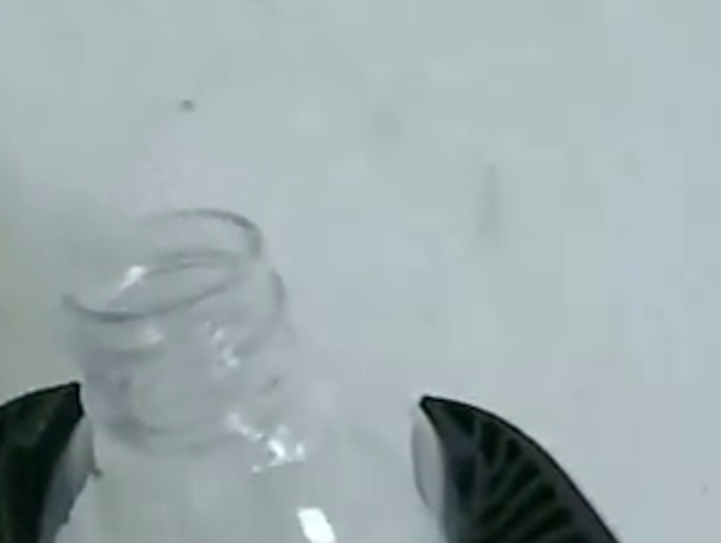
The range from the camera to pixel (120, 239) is 16.1 cm.
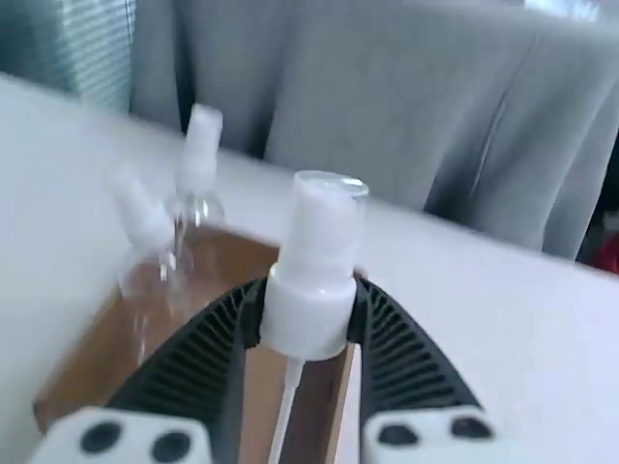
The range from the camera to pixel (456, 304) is 41.0 cm.
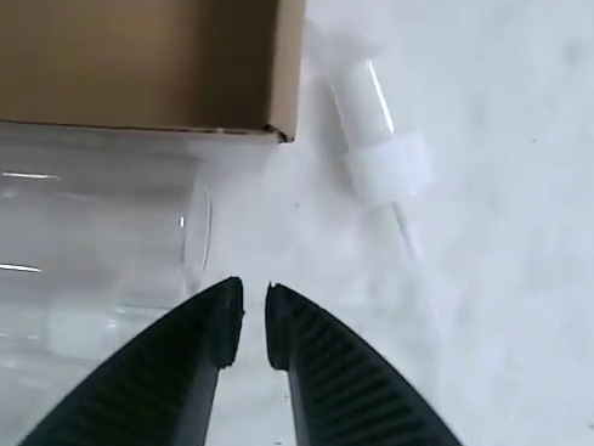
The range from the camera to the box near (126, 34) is 17.4 cm.
